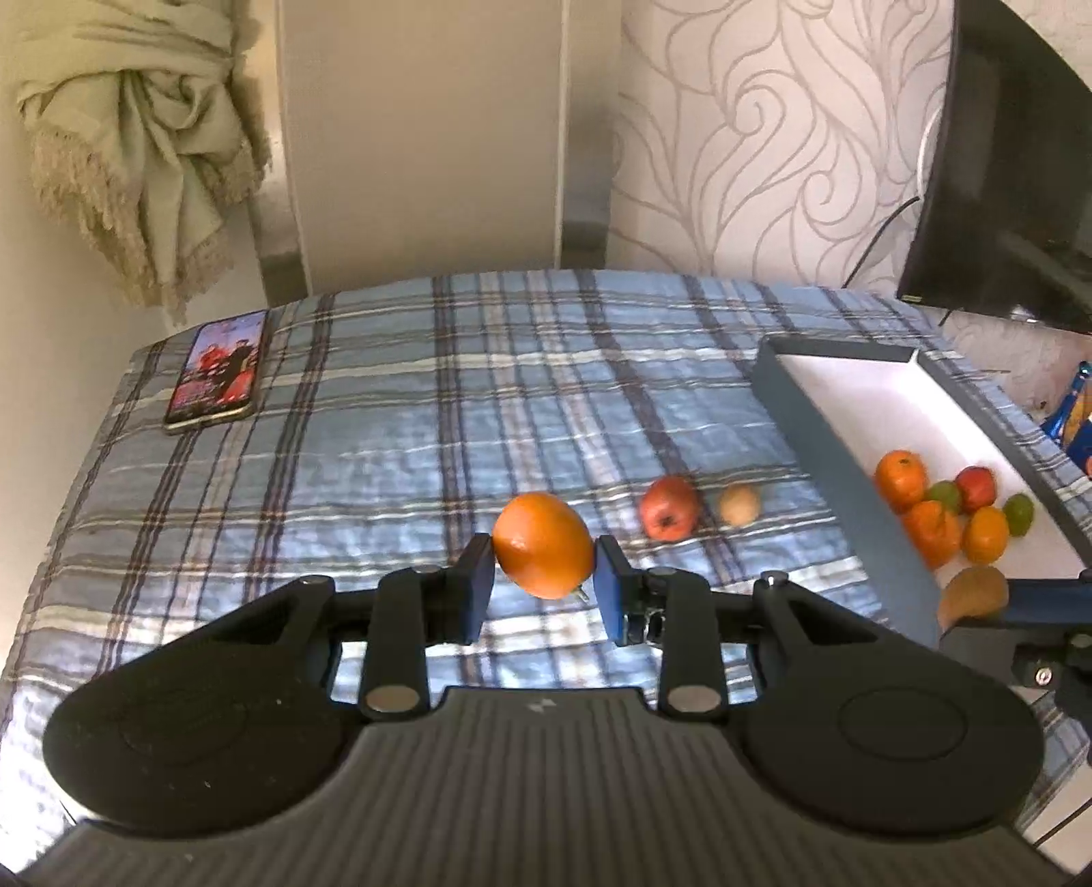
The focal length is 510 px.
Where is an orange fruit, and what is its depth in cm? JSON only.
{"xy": [540, 540], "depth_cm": 14.0}
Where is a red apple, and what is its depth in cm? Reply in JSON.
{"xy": [669, 503], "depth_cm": 23.9}
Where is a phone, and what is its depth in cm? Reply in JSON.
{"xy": [218, 380], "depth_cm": 34.0}
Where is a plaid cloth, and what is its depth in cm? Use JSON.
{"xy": [415, 404], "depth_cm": 33.2}
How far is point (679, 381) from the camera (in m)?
0.364
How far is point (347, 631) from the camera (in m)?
0.087
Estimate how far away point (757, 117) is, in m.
0.500
